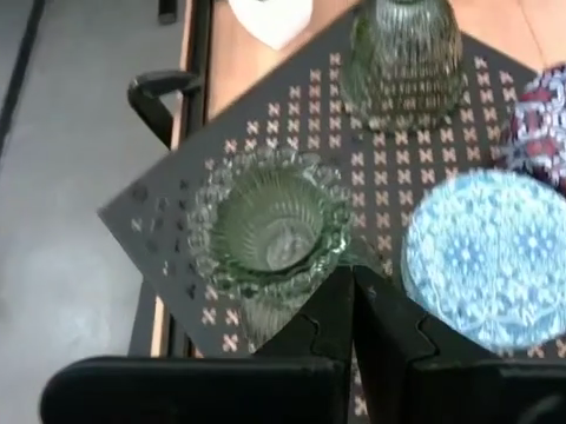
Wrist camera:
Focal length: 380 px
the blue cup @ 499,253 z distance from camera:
0.12 m
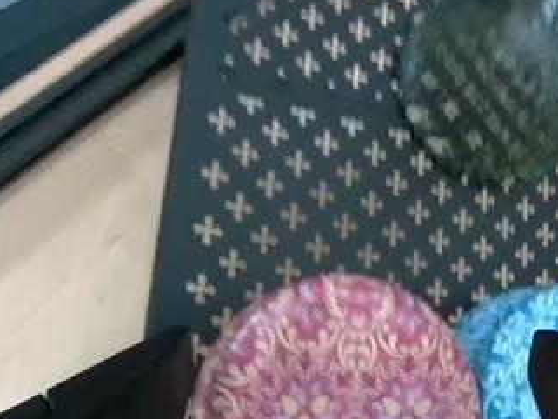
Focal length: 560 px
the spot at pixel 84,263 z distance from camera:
0.27 m
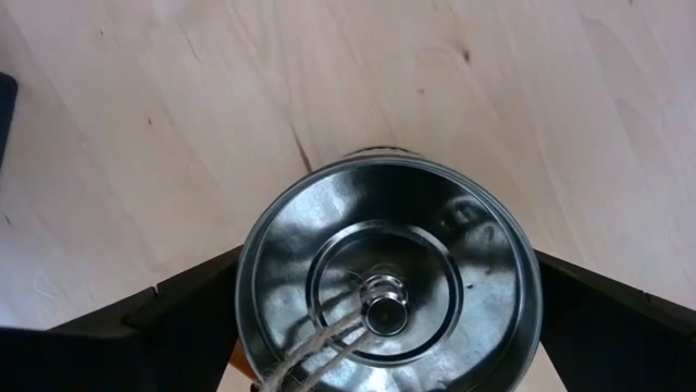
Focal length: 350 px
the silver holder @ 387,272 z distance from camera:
0.09 m
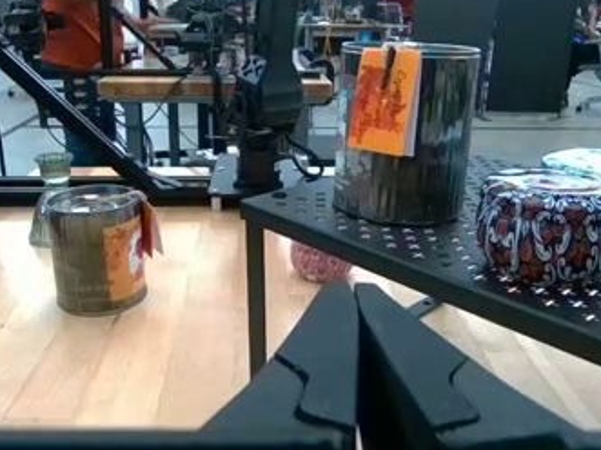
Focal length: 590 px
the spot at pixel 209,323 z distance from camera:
0.49 m
